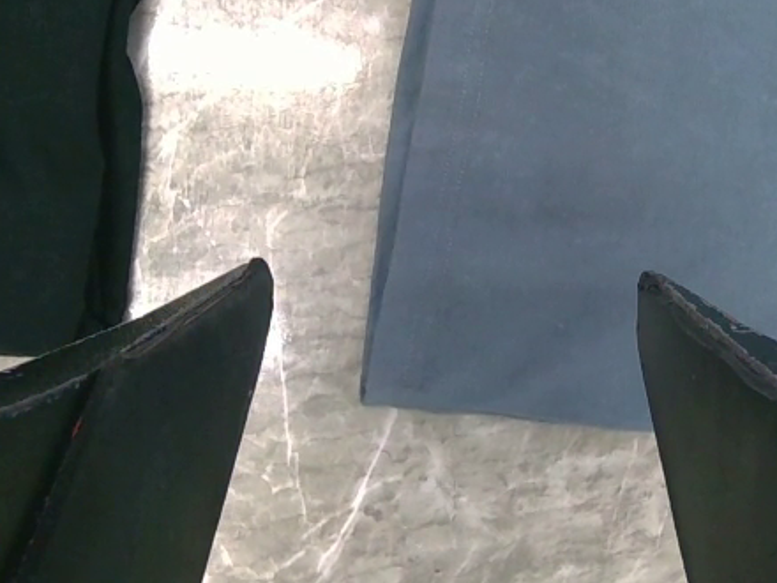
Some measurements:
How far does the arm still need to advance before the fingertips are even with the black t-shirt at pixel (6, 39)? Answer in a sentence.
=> The gripper's remaining advance to be level with the black t-shirt at pixel (6, 39) is 9.5 cm.
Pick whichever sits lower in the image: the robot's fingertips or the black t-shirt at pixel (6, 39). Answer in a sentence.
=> The robot's fingertips are lower in the image.
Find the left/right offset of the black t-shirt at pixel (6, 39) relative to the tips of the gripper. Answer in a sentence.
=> The left/right gap between the gripper fingers and the black t-shirt at pixel (6, 39) measures 14.6 cm to the left.
